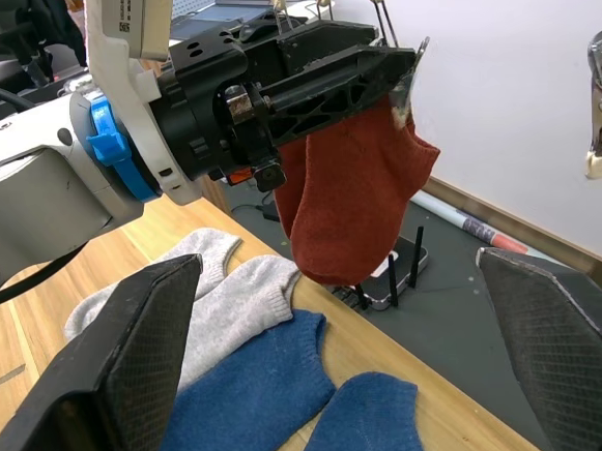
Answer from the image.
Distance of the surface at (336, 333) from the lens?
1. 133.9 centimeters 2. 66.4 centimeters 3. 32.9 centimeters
3

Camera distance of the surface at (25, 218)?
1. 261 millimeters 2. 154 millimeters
2

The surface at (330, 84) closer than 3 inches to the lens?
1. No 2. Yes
1

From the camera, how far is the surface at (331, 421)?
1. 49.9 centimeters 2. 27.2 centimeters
2

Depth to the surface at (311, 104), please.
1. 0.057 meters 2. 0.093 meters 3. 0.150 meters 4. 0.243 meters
3

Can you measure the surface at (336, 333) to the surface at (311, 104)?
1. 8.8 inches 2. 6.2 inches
1

